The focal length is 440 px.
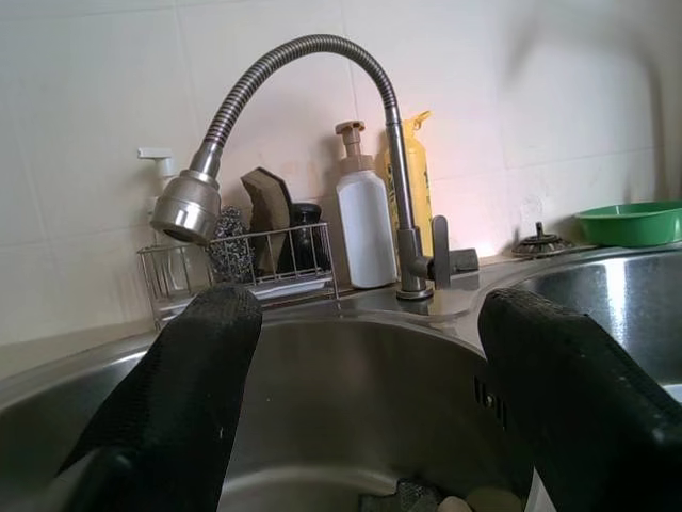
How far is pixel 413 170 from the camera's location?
0.52 meters

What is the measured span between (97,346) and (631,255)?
596mm

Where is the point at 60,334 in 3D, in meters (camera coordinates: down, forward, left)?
(0.094, 0.509, 0.335)

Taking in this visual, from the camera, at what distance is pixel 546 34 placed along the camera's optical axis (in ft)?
1.91

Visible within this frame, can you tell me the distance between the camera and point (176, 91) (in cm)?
50.5

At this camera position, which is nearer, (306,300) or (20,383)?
(20,383)

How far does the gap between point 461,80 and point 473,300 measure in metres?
0.30

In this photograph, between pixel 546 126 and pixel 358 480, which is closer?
pixel 358 480

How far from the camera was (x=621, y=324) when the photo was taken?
48.8 cm

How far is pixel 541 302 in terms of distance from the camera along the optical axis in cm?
8.8

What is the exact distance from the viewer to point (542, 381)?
0.08 metres

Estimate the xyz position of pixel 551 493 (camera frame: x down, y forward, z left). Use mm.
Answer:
(41, 74, -36)

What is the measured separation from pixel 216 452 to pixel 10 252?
551 mm

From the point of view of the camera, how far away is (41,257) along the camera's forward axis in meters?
0.50

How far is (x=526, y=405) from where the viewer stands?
8.2 centimetres

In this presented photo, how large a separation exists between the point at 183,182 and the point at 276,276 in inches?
8.61

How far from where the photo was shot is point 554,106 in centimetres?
59.3

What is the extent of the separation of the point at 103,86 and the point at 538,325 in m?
0.56

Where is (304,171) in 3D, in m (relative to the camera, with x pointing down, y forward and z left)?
(-0.103, 0.539, 0.049)

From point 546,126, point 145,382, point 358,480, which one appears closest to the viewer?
point 145,382

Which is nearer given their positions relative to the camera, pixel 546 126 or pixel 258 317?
pixel 258 317

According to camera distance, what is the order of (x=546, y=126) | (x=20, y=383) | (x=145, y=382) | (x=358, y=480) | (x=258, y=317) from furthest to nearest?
(x=546, y=126) → (x=358, y=480) → (x=20, y=383) → (x=258, y=317) → (x=145, y=382)

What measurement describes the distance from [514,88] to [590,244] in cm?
23.2
